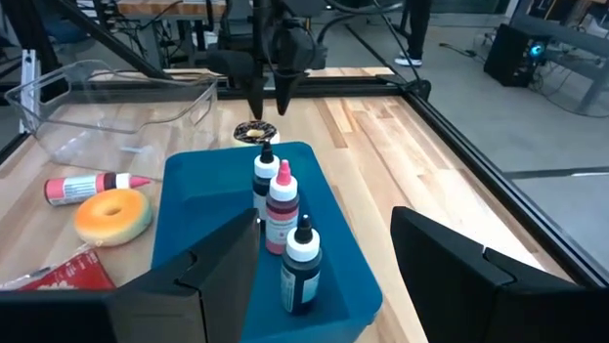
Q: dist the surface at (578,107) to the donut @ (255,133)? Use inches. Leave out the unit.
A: 133.8
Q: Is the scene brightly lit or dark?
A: Brightly lit
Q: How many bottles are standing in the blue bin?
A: There are three bottles standing in the blue bin.
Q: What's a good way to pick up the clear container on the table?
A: Grip it gently by the rim.
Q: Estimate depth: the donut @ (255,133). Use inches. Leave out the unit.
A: 20.7
